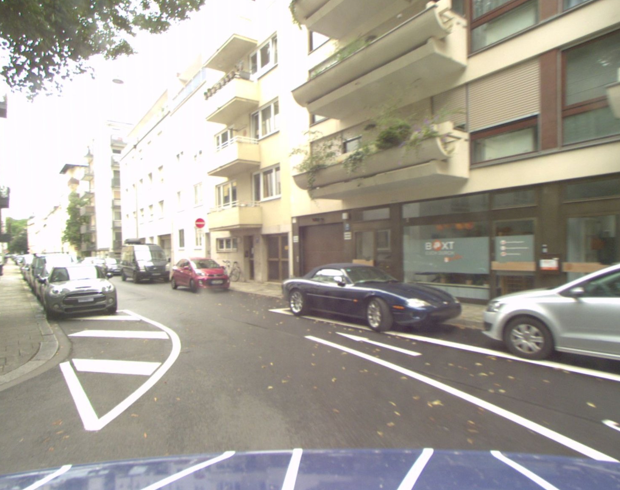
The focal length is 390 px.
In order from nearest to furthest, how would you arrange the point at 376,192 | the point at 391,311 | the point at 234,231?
1. the point at 391,311
2. the point at 376,192
3. the point at 234,231

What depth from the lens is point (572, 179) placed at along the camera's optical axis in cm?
796

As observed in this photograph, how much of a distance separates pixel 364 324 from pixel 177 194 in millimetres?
24016

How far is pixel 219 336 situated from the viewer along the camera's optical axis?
7.64 meters

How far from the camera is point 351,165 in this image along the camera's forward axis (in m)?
10.4

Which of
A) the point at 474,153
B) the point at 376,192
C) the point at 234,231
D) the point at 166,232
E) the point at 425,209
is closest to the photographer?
the point at 474,153

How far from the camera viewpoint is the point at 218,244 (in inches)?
866

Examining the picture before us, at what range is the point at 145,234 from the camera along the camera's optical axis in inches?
1411

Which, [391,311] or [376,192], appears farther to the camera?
[376,192]

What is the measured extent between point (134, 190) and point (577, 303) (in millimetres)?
41546

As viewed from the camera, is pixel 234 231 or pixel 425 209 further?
pixel 234 231

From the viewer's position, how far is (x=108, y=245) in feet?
169

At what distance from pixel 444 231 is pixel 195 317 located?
277 inches

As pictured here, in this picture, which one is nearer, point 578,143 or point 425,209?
point 578,143

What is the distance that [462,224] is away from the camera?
9.98 m

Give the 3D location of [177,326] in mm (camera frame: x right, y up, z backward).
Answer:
(-3128, -1911, -8904)

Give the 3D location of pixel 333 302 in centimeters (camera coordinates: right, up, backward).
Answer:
(48, -123, -814)

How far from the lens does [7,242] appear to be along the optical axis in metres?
29.6

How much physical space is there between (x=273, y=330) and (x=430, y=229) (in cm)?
532

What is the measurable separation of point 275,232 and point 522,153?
10336 millimetres

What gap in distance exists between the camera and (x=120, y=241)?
49.5 m

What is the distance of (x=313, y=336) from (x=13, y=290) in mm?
18919

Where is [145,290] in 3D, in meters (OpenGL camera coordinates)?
(-7.92, -2.17, -18.08)
